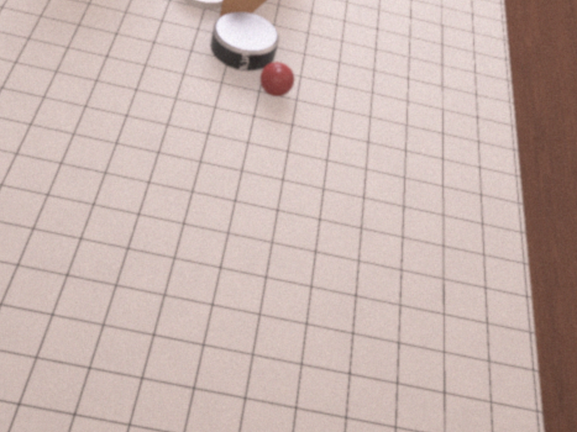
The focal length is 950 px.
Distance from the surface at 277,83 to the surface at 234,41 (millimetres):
85
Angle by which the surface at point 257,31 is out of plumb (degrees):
90
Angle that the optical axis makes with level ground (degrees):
47
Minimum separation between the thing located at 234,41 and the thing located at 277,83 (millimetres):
19
